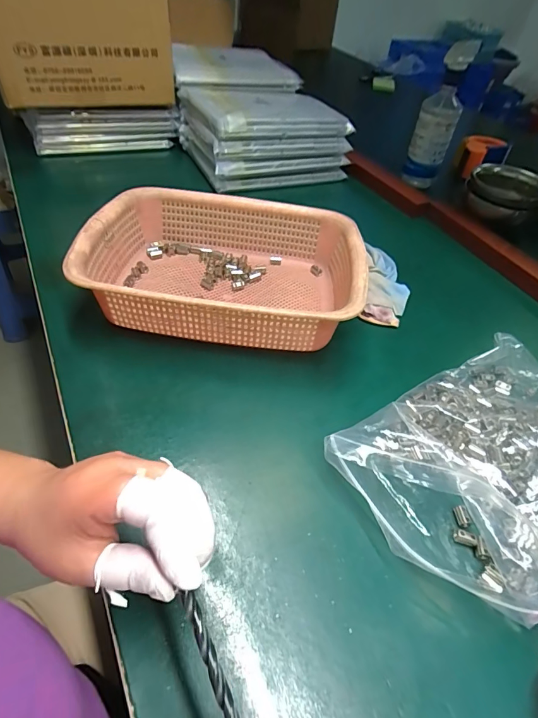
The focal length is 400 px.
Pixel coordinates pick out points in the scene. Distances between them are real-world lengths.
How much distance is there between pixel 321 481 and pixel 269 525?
5.8cm

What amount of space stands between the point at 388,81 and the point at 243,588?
1.448m

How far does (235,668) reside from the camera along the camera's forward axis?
23.8cm

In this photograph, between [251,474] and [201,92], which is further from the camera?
[201,92]

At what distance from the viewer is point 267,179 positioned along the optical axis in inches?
27.46

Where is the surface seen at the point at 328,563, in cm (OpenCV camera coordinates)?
(4.3, 14.7, 28.5)

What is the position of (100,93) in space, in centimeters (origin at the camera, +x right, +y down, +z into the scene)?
(-28.0, -44.3, 66.0)

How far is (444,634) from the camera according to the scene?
262 mm

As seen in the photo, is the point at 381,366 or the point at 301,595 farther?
the point at 381,366

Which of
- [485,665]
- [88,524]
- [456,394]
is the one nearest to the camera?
[88,524]

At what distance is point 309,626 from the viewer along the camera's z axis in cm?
25.8

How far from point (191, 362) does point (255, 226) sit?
219 mm

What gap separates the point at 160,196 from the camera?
49.8 cm

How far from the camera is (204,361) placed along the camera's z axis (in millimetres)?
408

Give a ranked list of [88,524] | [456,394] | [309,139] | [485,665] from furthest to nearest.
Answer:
[309,139]
[456,394]
[485,665]
[88,524]

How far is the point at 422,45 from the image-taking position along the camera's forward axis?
2100 millimetres

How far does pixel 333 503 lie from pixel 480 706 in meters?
0.144

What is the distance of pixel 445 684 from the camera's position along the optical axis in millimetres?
244

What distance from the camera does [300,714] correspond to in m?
0.227

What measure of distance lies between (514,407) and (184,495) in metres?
0.346

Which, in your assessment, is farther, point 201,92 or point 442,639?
point 201,92

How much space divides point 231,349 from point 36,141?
57.7 centimetres

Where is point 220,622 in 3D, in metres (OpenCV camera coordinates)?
(-0.031, 0.168, 0.253)
